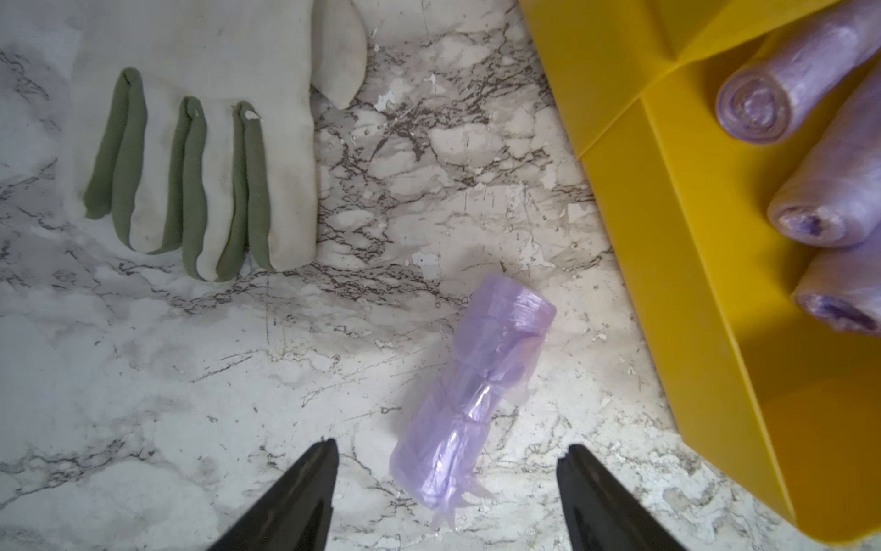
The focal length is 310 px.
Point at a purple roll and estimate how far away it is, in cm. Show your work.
Location: (503, 328)
Opposite edges: (422, 504), (531, 291)
Span in pixels = √((531 - 422)² + (504 - 291)²) = 239 px
True span ≈ 10.6 cm
Depth = focal length · true span / span in pixels = 310 · 10.6 / 239 = 13.7 cm
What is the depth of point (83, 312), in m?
0.182
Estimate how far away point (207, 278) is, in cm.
17.0
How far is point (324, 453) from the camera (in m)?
0.091
